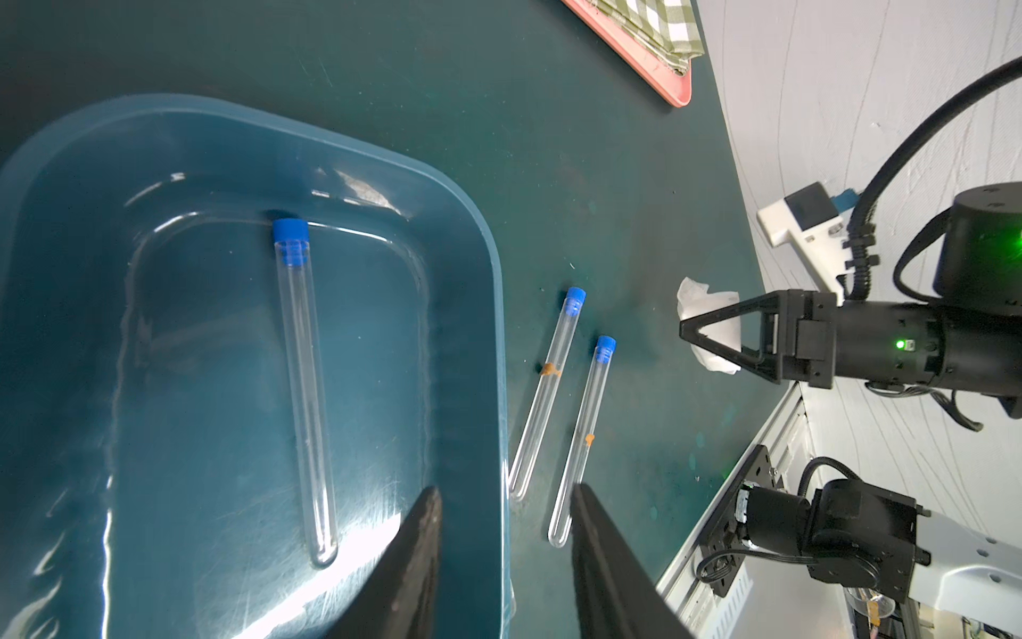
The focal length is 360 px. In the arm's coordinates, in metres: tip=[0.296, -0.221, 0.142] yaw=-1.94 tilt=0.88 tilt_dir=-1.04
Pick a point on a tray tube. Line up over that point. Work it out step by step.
Tray tube: pixel (305, 386)
Spot straight below the gripper: (364, 443)
Error right in the image ≈ -0.031 m
Error up in the image ≈ 0.029 m
Image right, in the arm's axes = (cos(yaw), sin(yaw)) = (cos(-1.94), sin(-1.94)) = (-0.361, -0.933)
Image up, in the arm's axes = (-sin(yaw), cos(yaw)) = (0.933, -0.361)
Move = error right · image right + error up · image up = -0.031 · (-0.361, -0.933) + 0.029 · (0.933, -0.361) = (0.038, 0.018) m
Goal = tip + move = (0.296, -0.221) + (0.038, 0.018) = (0.334, -0.203) m
Distance to move = √(0.038² + 0.018²) = 0.042 m
Lined up before the move (within 0.02 m)? 0.042 ≥ 0.02, so no
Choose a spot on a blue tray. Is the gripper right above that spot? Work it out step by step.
Blue tray: pixel (495, 331)
Spot straight below the gripper: (364, 443)
Error right in the image ≈ 0.041 m
Error up in the image ≈ 0.055 m
Image right, in the arm's axes = (cos(yaw), sin(yaw)) = (cos(-1.94), sin(-1.94)) = (-0.361, -0.933)
Image up, in the arm's axes = (-sin(yaw), cos(yaw)) = (0.933, -0.361)
Move = error right · image right + error up · image up = 0.041 · (-0.361, -0.933) + 0.055 · (0.933, -0.361) = (0.037, -0.058) m
Goal = tip + move = (0.296, -0.221) + (0.037, -0.058) = (0.333, -0.279) m
Distance to move = √(0.037² + (-0.058)²) = 0.069 m
Lined up (within 0.02 m)? 0.069 ≥ 0.02, so no
